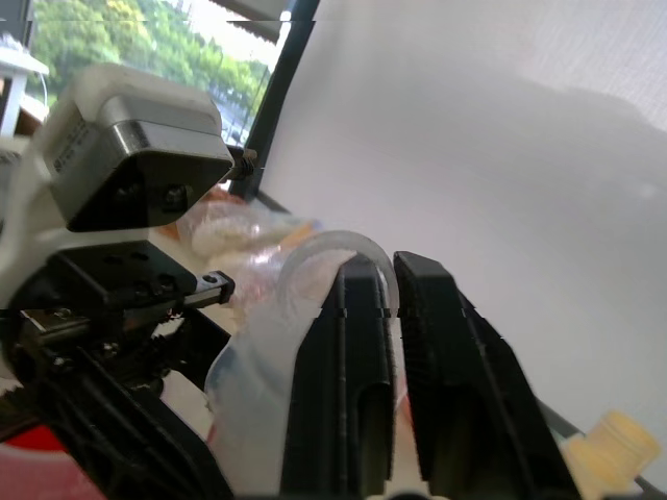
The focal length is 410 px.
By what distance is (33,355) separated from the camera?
0.115 metres

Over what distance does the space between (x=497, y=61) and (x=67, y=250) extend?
2.245 ft

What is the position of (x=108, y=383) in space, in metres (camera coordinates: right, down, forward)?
(-0.061, 0.037, 0.114)

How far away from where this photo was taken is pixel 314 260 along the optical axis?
4.26 inches

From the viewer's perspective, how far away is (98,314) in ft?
0.404

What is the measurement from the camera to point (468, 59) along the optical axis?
0.666 meters

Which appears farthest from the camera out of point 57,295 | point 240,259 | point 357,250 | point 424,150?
point 424,150

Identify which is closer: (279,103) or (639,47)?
(639,47)

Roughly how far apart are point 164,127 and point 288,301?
5.8 centimetres

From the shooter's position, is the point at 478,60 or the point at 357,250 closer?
the point at 357,250

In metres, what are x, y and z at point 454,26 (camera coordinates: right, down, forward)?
(0.207, -0.367, 0.674)

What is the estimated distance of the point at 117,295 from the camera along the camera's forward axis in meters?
0.126

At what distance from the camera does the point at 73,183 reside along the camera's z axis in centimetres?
11.3

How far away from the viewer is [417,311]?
0.243 ft

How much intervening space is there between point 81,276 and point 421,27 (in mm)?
736

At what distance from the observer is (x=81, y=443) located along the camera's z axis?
0.342ft

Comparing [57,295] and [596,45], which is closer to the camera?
[57,295]

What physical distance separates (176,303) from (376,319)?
0.343 feet

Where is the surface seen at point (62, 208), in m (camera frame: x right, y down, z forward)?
(-0.077, -0.012, 0.118)

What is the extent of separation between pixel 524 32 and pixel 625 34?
12.9 centimetres

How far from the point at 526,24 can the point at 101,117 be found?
2.279 ft

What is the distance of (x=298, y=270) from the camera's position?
0.110 meters

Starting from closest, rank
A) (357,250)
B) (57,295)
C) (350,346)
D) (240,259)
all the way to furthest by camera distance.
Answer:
(350,346) < (357,250) < (57,295) < (240,259)
